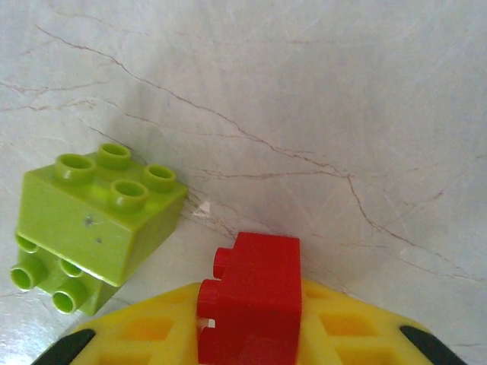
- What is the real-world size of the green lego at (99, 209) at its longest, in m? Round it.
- 0.05 meters.
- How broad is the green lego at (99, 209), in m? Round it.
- 0.03 meters.
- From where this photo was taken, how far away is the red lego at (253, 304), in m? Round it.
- 0.07 meters.
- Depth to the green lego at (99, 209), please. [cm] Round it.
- 7 centimeters.
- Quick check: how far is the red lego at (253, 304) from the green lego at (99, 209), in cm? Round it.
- 4 centimeters.
